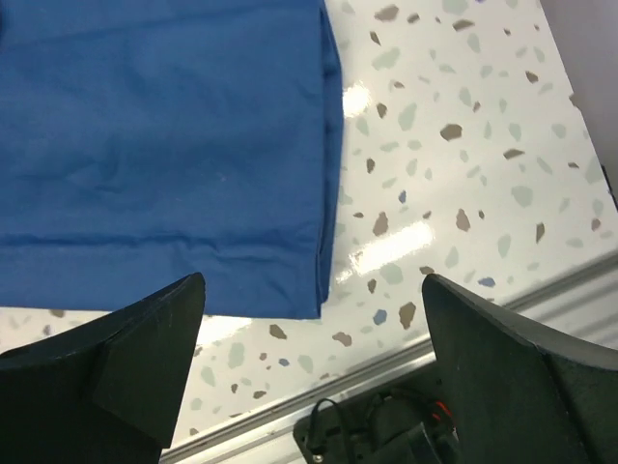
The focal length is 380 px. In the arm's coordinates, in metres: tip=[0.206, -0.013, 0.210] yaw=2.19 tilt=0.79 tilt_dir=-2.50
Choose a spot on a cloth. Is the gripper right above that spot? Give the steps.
Cloth: pixel (170, 130)
Spot straight below the gripper: (321, 240)
Error right in the image ≈ -0.132 m
Error up in the image ≈ 0.097 m
Image right, in the arm's axes = (cos(yaw), sin(yaw)) = (cos(2.19), sin(2.19)) = (-0.580, 0.814)
Image up, in the arm's axes = (-sin(yaw), cos(yaw)) = (-0.814, -0.580)
Move = error right * image right + error up * image up = -0.132 * (-0.580, 0.814) + 0.097 * (-0.814, -0.580) = (-0.002, -0.164) m
New position = tip + move = (0.206, -0.013) + (-0.002, -0.164) = (0.204, -0.177) m
Distance to move = sqrt((-0.002)^2 + (-0.164)^2) = 0.164 m
Lined up (within 0.02 m)? 0.164 >= 0.02, so no
